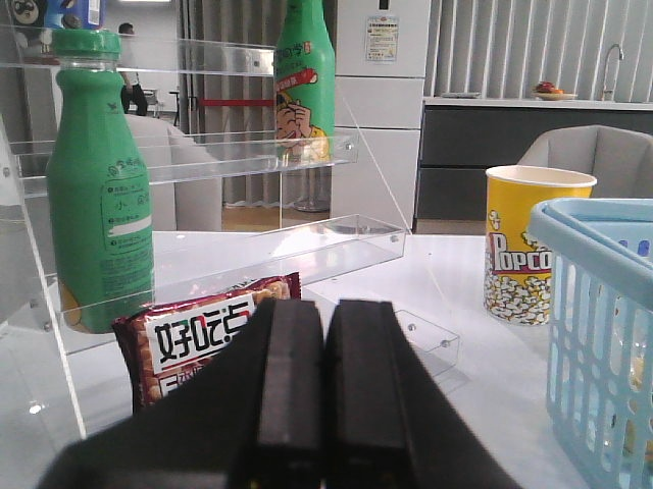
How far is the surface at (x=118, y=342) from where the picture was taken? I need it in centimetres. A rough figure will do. 33 cm.
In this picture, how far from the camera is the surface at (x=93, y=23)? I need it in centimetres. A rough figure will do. 44 cm.
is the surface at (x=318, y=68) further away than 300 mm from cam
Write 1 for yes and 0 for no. 1
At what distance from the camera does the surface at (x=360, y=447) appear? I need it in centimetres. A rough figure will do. 7 cm.
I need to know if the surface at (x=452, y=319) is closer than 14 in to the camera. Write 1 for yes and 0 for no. 0
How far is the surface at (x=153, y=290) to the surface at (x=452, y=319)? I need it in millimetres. 384 mm.
